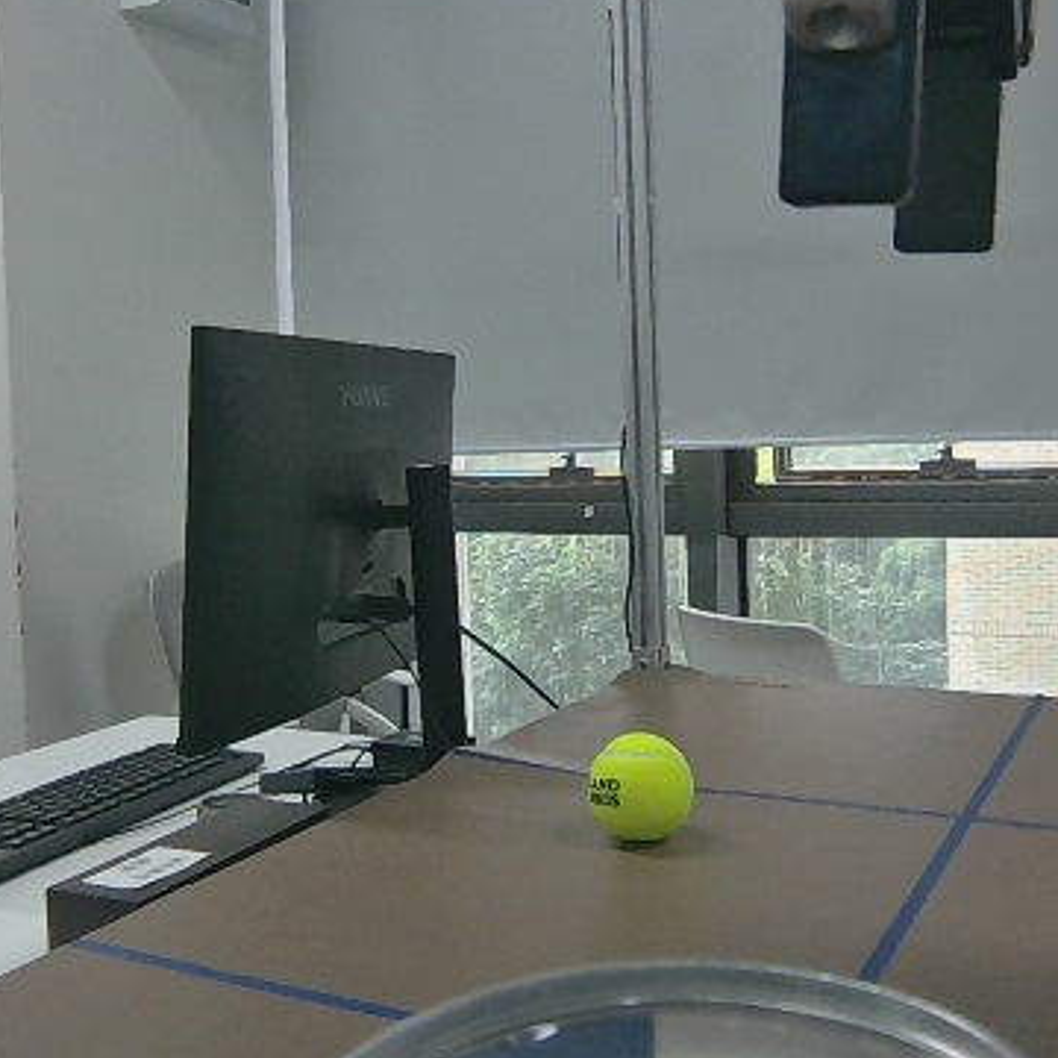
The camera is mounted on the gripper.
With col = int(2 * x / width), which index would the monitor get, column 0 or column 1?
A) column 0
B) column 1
A
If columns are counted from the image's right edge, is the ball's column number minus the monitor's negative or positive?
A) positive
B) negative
B
